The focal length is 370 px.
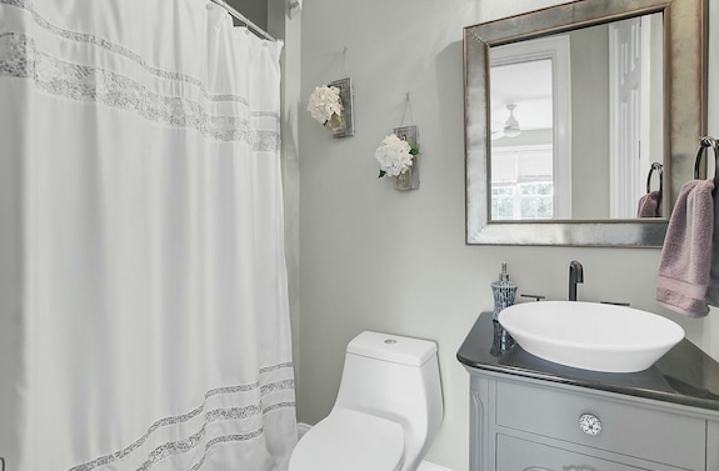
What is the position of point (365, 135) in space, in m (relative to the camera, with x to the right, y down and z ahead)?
(0.03, -0.48, 1.76)

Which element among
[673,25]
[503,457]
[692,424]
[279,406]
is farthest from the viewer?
[279,406]

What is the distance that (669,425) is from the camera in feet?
2.82

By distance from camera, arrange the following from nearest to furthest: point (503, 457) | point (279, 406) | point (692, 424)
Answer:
1. point (692, 424)
2. point (503, 457)
3. point (279, 406)

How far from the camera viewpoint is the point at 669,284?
1064mm

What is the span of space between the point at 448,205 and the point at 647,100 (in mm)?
754

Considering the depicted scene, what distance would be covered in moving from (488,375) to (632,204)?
816 millimetres

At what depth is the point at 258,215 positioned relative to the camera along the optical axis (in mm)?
1617

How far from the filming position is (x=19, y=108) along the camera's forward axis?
859mm

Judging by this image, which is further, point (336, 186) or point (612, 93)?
point (336, 186)

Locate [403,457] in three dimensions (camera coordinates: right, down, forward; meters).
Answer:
(0.15, 0.77, 1.30)

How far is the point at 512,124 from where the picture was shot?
1.46m

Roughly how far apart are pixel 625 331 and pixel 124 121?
5.39 ft

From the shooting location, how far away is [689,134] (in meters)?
1.19

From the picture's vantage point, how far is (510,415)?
39.3 inches

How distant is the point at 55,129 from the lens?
945 millimetres

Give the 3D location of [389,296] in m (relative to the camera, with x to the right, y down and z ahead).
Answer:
(0.14, 0.28, 1.74)

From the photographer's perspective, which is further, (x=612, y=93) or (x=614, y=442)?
(x=612, y=93)

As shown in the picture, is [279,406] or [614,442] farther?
[279,406]

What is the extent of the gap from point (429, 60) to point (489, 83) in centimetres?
29

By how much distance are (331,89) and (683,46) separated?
4.18 feet

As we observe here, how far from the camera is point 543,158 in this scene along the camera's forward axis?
142 cm

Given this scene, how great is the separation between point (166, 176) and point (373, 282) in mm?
996
